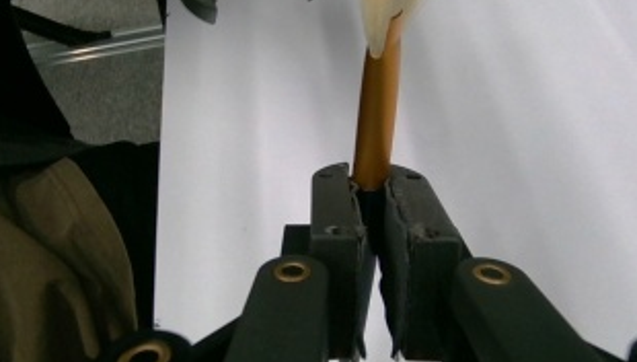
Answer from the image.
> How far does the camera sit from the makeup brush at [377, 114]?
0.093 m.
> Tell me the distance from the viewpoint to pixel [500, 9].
0.263 m.
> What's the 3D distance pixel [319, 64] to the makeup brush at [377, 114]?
0.175 m.
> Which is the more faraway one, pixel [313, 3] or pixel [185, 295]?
Pixel [313, 3].
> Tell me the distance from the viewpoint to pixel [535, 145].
0.220 m.
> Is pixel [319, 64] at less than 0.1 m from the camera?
Nope.
